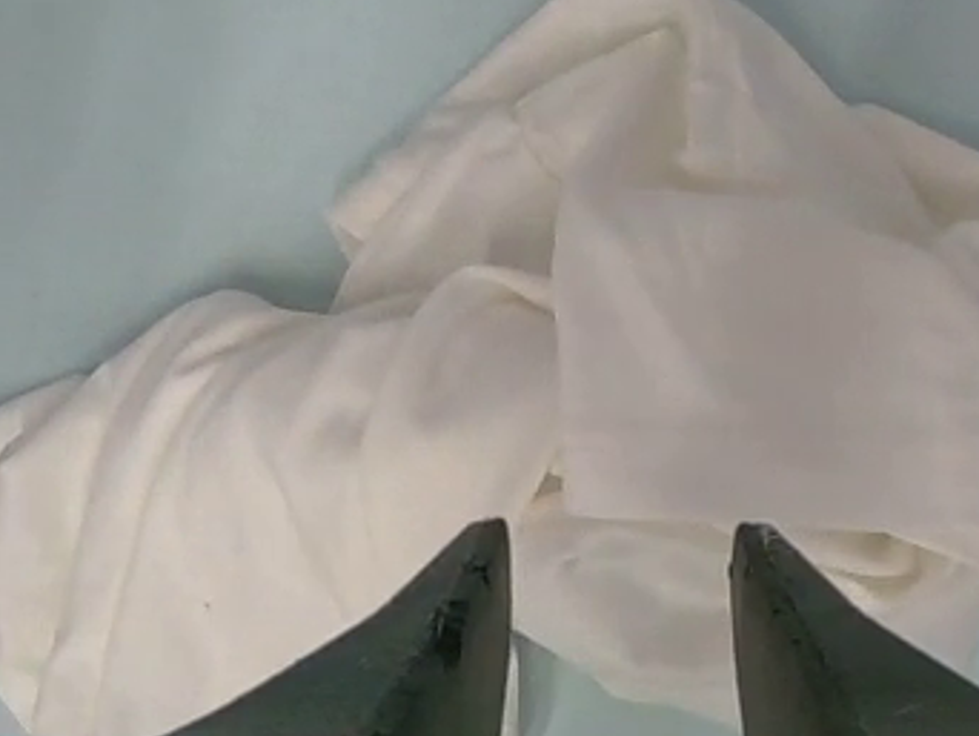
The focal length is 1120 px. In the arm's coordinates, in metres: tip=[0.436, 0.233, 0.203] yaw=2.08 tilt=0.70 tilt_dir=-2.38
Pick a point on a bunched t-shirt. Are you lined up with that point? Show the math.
Bunched t-shirt: pixel (702, 316)
Spot straight below the gripper: (715, 397)
Gap right in the picture ~ -0.003 m
Gap up in the picture ~ 0.017 m
Picture right, in the arm's axes = (cos(yaw), sin(yaw)) = (cos(2.08), sin(2.08)) = (-0.487, 0.873)
Picture up, in the arm's axes = (-sin(yaw), cos(yaw)) = (-0.873, -0.487)
Move = gap right * picture right + gap up * picture up = -0.003 * (-0.487, 0.873) + 0.017 * (-0.873, -0.487) = (-0.013, -0.011) m
Target = tip + move = (0.436, 0.233) + (-0.013, -0.011) = (0.423, 0.222) m
Length of the move = sqrt((-0.013)**2 + (-0.011)**2) = 0.017 m
Lined up (within 0.02 m)? 0.017 < 0.02, so yes
